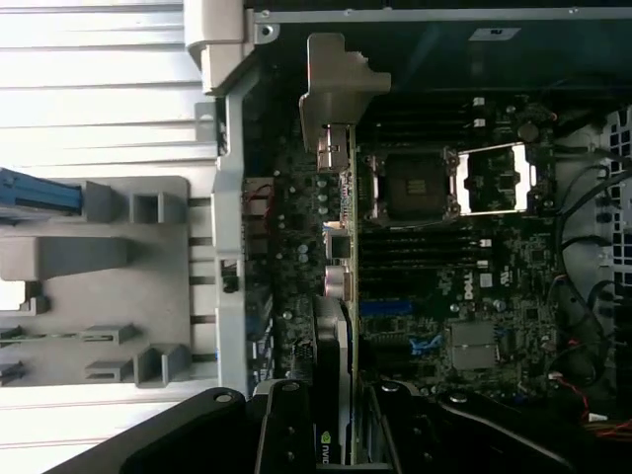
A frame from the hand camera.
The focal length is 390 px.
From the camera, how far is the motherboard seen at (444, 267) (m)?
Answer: 0.381
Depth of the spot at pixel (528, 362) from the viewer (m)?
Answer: 0.388
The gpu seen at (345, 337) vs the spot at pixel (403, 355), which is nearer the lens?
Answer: gpu seen at (345, 337)
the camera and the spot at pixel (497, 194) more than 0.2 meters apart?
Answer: Yes
